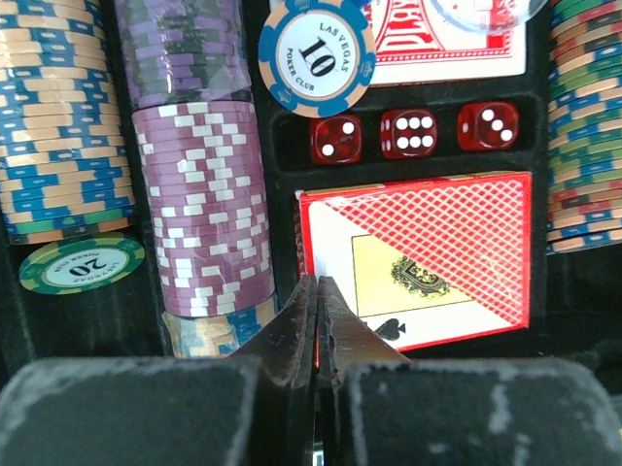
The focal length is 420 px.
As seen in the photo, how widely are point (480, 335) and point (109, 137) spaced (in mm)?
155

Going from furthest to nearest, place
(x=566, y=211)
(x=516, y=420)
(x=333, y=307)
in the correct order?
(x=566, y=211) > (x=333, y=307) > (x=516, y=420)

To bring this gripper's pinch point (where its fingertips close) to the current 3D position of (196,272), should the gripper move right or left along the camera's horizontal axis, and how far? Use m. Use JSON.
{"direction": "left", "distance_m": 0.039}

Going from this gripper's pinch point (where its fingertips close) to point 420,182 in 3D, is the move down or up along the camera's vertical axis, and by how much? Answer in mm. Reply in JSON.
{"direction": "up", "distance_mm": 37}

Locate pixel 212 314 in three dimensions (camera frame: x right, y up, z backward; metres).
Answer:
(-0.032, -0.026, -0.137)

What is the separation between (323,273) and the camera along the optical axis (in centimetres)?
15.3

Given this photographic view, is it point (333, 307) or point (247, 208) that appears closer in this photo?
point (333, 307)

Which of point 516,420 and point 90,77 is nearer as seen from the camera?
point 516,420

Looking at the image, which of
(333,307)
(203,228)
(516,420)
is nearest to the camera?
(516,420)

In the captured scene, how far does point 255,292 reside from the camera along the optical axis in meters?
0.142

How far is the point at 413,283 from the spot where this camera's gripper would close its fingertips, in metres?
0.037

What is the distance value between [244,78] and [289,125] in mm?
26

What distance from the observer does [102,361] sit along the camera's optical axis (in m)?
0.035

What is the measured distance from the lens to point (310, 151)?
0.527 ft

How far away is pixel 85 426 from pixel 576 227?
17.0 cm

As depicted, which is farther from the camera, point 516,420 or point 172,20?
point 172,20

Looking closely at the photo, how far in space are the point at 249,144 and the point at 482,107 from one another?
8.7 centimetres

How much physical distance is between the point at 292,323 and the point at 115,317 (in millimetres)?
109

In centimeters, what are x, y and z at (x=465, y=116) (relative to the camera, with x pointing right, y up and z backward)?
(6.0, 4.6, -16.0)

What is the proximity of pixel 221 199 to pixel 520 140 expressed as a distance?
0.380 ft

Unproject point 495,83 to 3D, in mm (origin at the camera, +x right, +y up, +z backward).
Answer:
(69, 57, -155)

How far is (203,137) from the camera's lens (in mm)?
126

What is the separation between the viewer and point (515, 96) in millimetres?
155

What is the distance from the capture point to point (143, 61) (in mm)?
124

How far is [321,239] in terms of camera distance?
0.496 ft

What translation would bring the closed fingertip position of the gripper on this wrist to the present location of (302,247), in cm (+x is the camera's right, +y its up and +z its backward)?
(-0.6, 1.3, -0.3)

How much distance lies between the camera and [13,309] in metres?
0.143
